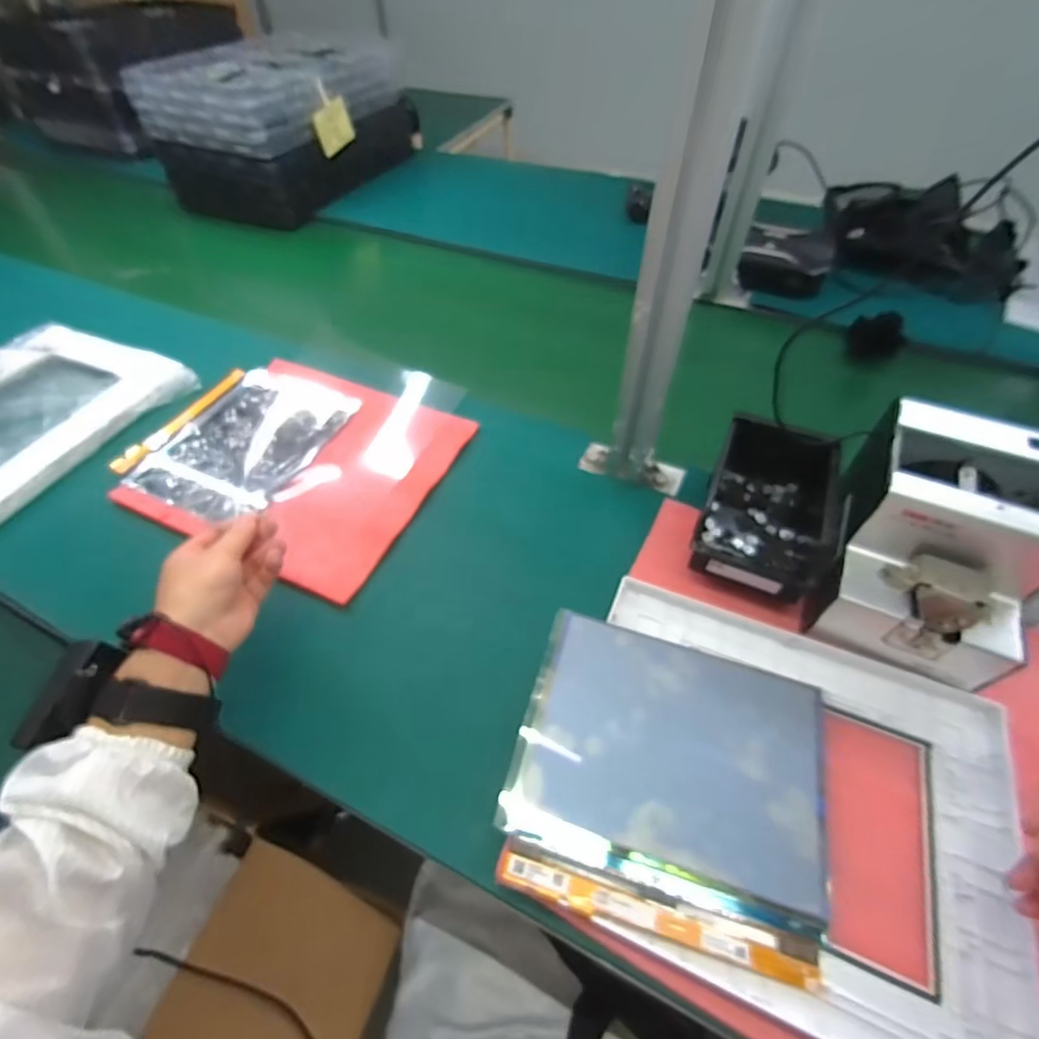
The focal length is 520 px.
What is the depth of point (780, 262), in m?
0.751
